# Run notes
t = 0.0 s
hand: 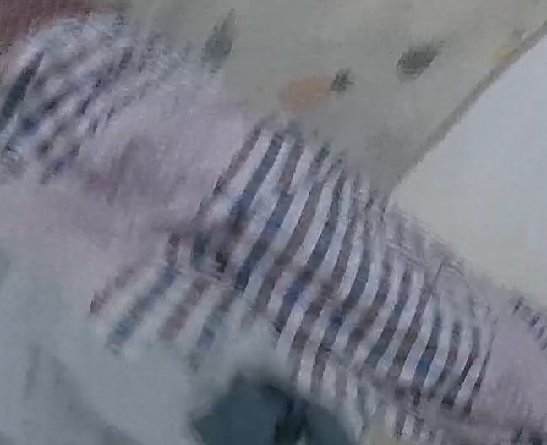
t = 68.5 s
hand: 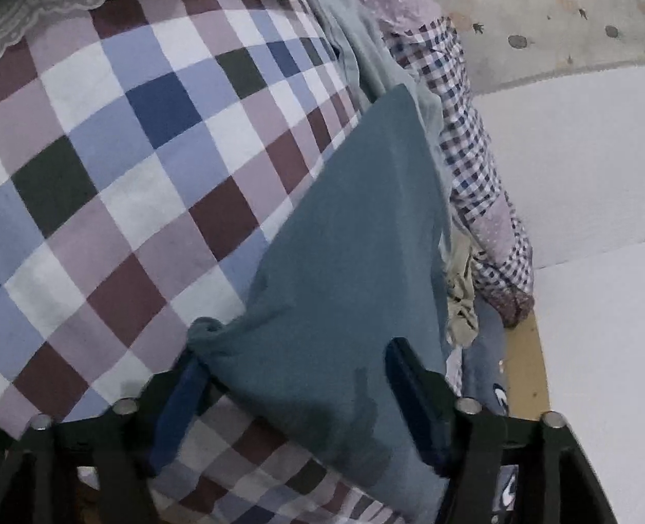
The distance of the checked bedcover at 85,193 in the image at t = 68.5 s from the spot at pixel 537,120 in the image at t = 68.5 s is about 1.6 meters.
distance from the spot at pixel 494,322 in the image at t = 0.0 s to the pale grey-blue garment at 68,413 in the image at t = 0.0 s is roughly 0.9 meters
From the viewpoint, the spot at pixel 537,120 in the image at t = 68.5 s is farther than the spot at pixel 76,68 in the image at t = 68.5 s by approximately 1.0 meters.
